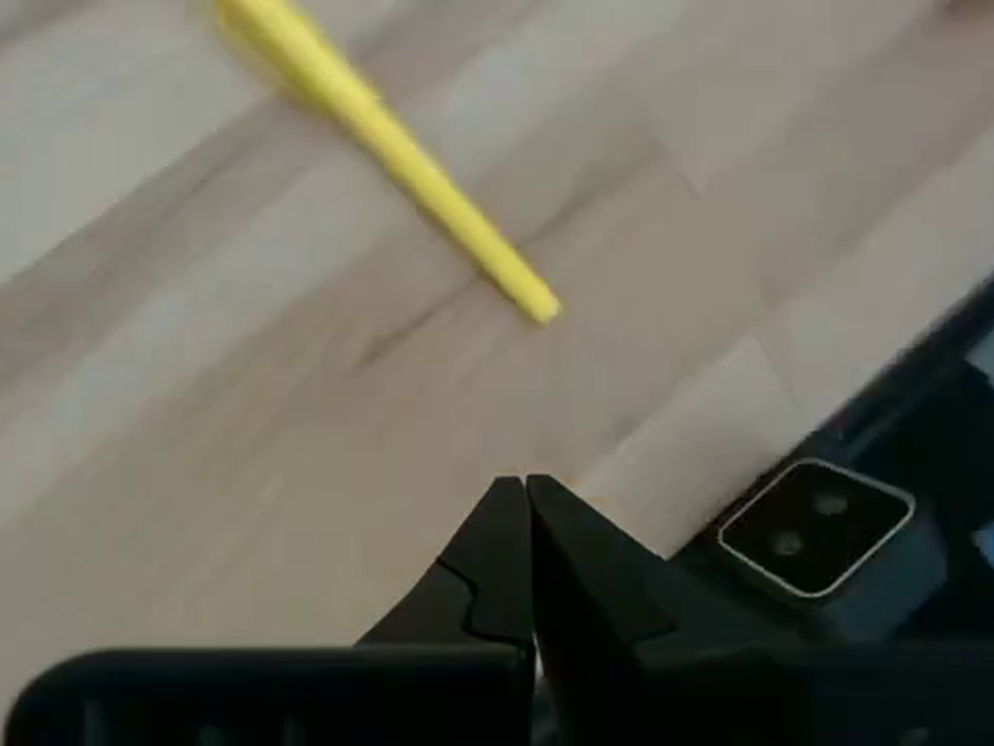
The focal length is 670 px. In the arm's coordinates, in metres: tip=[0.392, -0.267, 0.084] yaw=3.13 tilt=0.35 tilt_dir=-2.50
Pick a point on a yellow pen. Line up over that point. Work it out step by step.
Yellow pen: pixel (299, 61)
Where the gripper would land: (412, 411)
Error right in the image ≈ -0.028 m
Error up in the image ≈ 0.091 m
Image right, in the arm's axes = (cos(yaw), sin(yaw)) = (cos(3.13), sin(3.13)) = (-1.000, 0.012)
Image up, in the arm's axes = (-sin(yaw), cos(yaw)) = (-0.012, -1.000)
Move = error right * image right + error up * image up = -0.028 * (-1.000, 0.012) + 0.091 * (-0.012, -1.000) = (0.027, -0.091) m
New position = tip + move = (0.392, -0.267) + (0.027, -0.091) = (0.419, -0.358) m
Length of the move = sqrt(0.027^2 + (-0.091)^2) = 0.095 m
Lined up before the move (within 0.02 m)? 0.095 >= 0.02, so no
